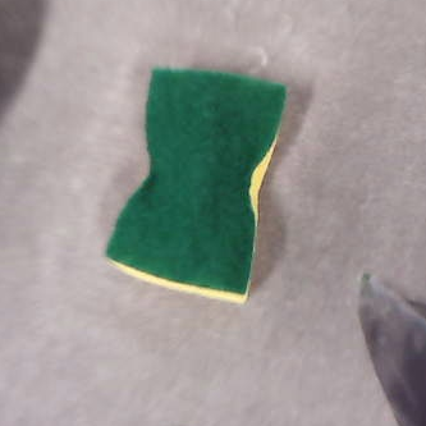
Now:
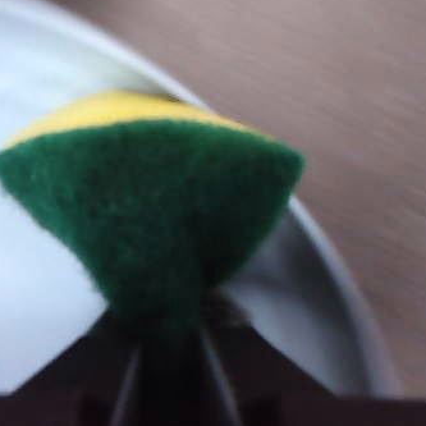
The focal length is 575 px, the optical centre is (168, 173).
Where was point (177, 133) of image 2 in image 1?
moved
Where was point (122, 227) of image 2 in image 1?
moved
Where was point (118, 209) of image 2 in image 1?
moved
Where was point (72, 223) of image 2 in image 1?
moved
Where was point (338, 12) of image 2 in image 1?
out of view
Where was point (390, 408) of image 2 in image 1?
on the gripper
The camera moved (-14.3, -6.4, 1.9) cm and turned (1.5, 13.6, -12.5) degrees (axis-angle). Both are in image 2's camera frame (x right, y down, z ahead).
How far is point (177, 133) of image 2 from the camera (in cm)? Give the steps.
Match in image 1: it moved, so can't triangulate
Depth by eye ≈ 10.2 cm
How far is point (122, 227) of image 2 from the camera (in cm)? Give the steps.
Match in image 1: it moved, so can't triangulate
Depth by eye ≈ 10.1 cm
